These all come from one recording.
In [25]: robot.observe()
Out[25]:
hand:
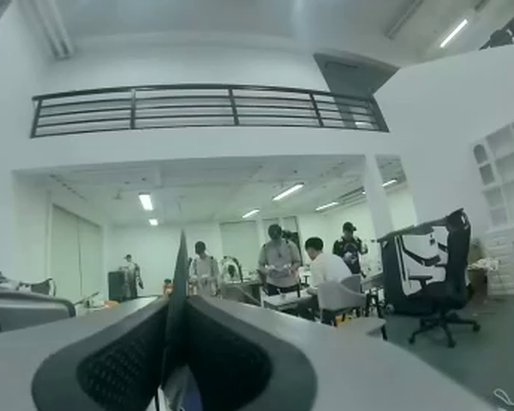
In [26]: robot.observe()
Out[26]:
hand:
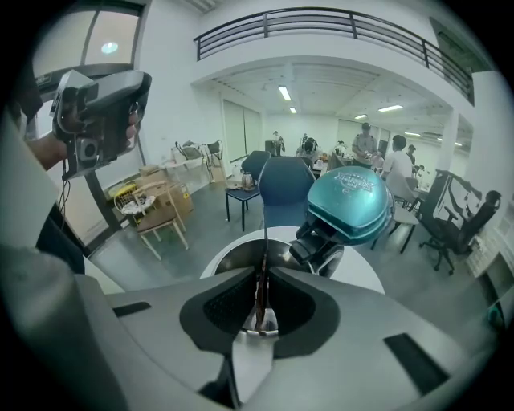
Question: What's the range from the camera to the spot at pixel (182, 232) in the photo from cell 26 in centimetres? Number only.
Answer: 154

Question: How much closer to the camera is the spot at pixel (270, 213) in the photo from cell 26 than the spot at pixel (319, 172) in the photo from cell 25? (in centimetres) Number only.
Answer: 439

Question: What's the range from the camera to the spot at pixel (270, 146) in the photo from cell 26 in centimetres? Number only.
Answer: 603

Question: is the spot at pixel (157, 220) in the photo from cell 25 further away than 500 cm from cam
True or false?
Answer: true

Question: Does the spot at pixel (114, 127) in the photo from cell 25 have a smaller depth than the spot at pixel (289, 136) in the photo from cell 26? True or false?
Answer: true

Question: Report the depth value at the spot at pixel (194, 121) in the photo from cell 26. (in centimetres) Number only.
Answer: 240

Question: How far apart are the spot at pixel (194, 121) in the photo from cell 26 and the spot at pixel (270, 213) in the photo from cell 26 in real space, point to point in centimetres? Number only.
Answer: 306

